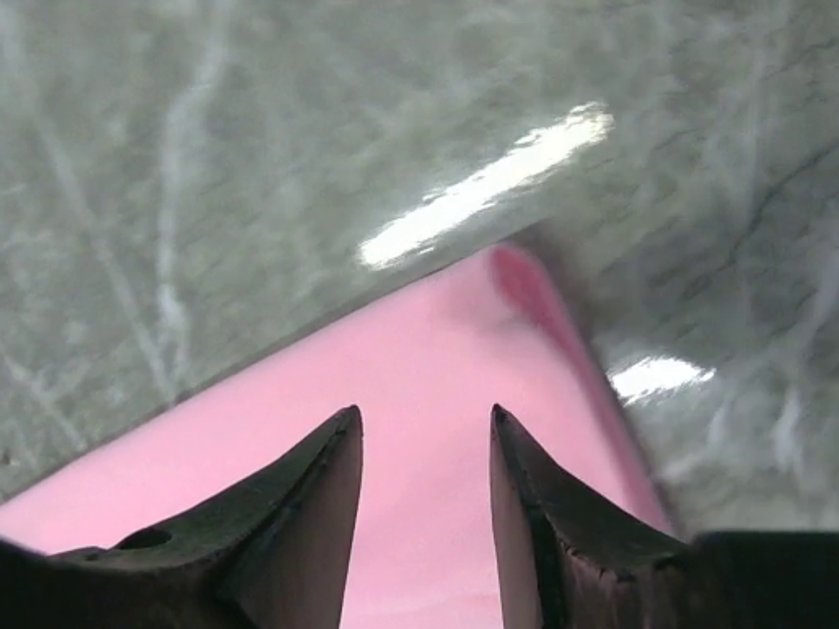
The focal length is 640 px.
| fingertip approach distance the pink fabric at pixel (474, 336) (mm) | 39 |
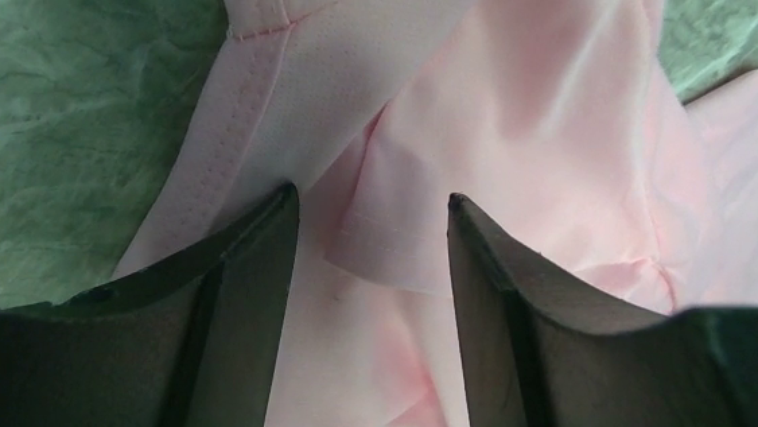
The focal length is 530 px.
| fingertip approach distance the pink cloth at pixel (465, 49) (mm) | 40 |
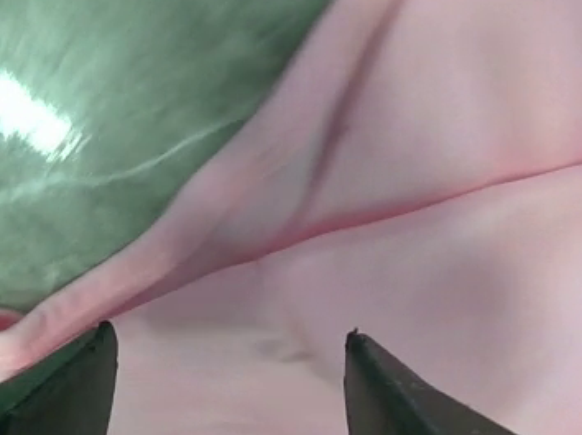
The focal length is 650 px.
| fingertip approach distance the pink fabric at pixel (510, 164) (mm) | 56 |
